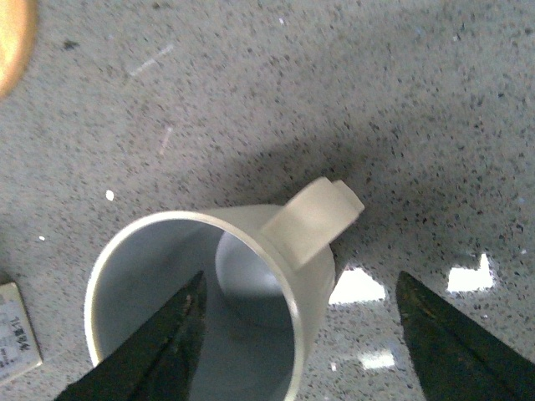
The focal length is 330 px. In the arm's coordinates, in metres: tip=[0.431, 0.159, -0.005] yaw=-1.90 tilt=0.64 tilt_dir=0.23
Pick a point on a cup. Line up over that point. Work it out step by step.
Cup: pixel (264, 255)
Going straight down, the gripper lands at: (294, 278)
Offset right in the image ~ -0.007 m
Offset up in the image ~ 0.007 m
Image right, in the arm's axes = (cos(yaw), sin(yaw)) = (cos(-1.90), sin(-1.90)) = (-0.323, -0.946)
Image up, in the arm's axes = (-sin(yaw), cos(yaw)) = (0.946, -0.323)
Move = offset right * image right + offset up * image up = -0.007 * (-0.323, -0.946) + 0.007 * (0.946, -0.323) = (0.009, 0.004) m
Target = tip + move = (0.431, 0.159) + (0.009, 0.004) = (0.440, 0.163) m
Length of the move = sqrt(0.009**2 + 0.004**2) = 0.010 m
Lined up before moving (within 0.02 m)? 0.010 < 0.02, so yes
